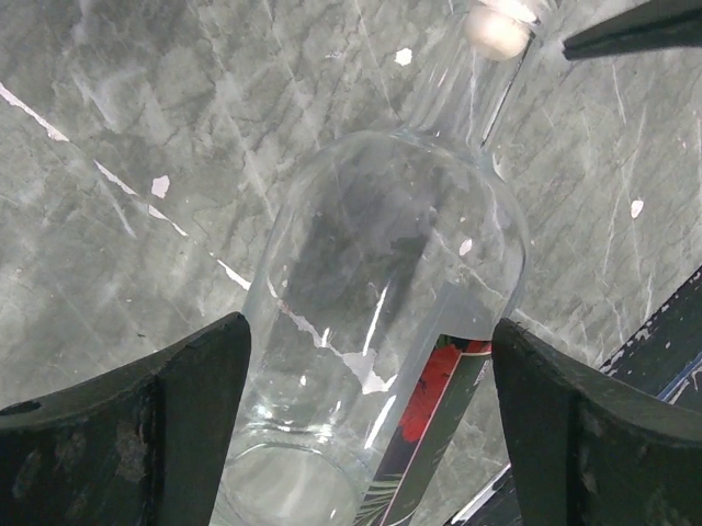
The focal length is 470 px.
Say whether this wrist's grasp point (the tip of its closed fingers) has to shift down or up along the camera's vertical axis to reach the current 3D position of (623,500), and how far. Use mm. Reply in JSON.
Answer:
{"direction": "down", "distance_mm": 18}

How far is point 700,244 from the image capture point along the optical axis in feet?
0.905

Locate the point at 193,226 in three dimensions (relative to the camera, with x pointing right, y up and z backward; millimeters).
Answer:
(-64, 15, -200)

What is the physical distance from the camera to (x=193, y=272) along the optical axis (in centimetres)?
20.6

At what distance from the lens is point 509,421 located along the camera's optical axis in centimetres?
12.5

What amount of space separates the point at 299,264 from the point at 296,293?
0.043ft

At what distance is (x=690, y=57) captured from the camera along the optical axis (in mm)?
232

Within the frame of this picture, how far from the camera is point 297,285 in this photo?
0.214 metres

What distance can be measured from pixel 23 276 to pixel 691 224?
0.341m

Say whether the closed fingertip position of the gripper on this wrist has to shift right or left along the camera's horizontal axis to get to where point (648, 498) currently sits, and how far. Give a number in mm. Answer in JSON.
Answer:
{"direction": "right", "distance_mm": 35}

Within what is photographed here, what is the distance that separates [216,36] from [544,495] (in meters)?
0.182

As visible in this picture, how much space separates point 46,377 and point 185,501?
0.458ft

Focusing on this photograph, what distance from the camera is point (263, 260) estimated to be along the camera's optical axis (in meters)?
0.211

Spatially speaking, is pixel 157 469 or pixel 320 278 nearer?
pixel 157 469

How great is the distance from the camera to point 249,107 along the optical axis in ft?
0.624

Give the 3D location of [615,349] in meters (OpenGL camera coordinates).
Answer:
(0.168, -0.055, -0.286)

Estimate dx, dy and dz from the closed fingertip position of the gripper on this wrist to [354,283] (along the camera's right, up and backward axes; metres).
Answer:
(-0.004, 0.009, -0.066)

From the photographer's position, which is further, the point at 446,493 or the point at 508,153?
the point at 446,493

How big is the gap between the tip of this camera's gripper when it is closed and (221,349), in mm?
48

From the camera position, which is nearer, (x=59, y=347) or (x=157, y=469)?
(x=157, y=469)

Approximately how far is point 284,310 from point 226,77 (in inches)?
3.91

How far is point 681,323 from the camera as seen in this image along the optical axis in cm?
29.2

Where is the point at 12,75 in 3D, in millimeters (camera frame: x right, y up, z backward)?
(-114, 64, -169)

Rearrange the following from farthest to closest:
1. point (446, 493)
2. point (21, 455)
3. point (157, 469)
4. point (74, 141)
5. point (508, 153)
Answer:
point (446, 493) > point (508, 153) > point (74, 141) > point (157, 469) > point (21, 455)

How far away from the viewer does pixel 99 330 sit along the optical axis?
0.204 metres

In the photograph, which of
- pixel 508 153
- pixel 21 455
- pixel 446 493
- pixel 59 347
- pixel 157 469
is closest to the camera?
pixel 21 455

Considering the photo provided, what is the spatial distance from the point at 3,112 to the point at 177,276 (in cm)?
8.1
